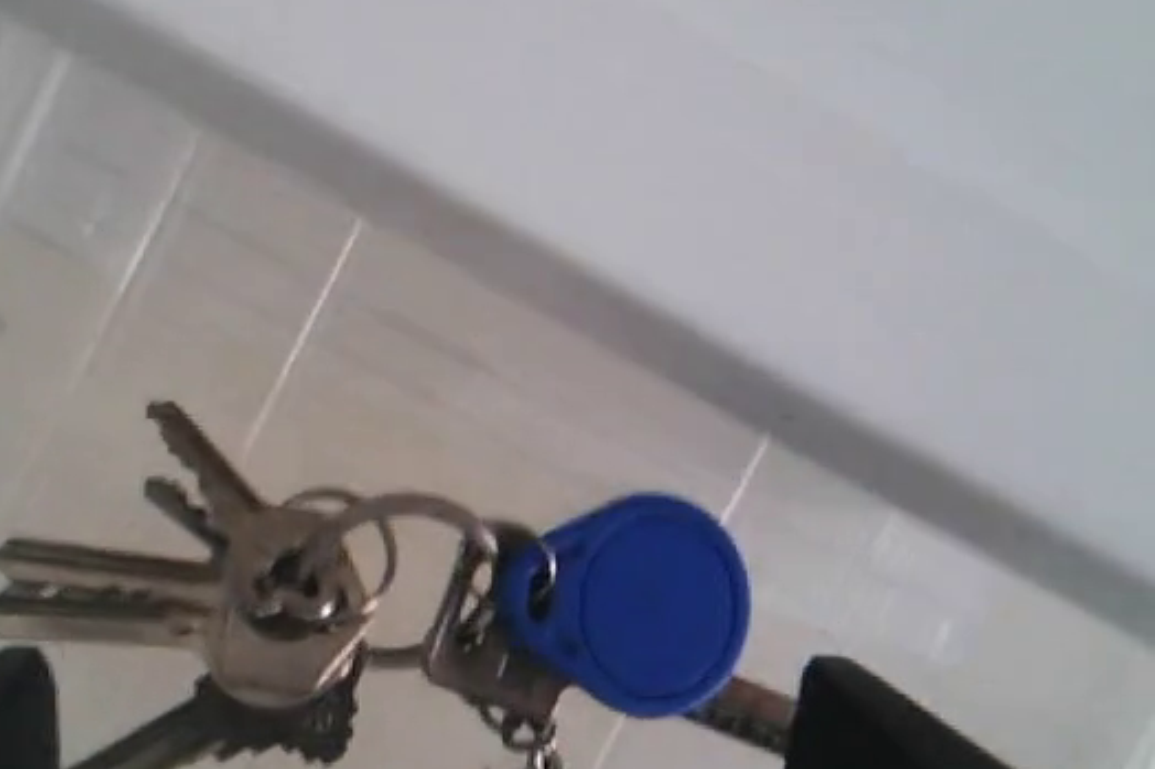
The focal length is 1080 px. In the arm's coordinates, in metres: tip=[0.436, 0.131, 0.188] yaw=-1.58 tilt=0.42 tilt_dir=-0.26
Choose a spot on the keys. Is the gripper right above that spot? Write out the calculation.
Keys: at (461, 626)
Going straight down, the gripper lands at: (411, 670)
Gap right in the image ≈ 0.007 m
Gap up in the image ≈ 0.006 m
Image right, in the arm's axes = (cos(yaw), sin(yaw)) = (cos(-1.58), sin(-1.58)) = (-0.009, -1.000)
Image up, in the arm's axes = (-sin(yaw), cos(yaw)) = (1.000, -0.009)
Move = gap right * image right + gap up * image up = 0.007 * (-0.009, -1.000) + 0.006 * (1.000, -0.009) = (0.006, -0.007) m
Target = tip + move = (0.436, 0.131) + (0.006, -0.007) = (0.442, 0.124) m
Length of the move = sqrt(0.006^2 + (-0.007)^2) = 0.009 m
Lined up (within 0.02 m)? 0.009 < 0.02, so yes
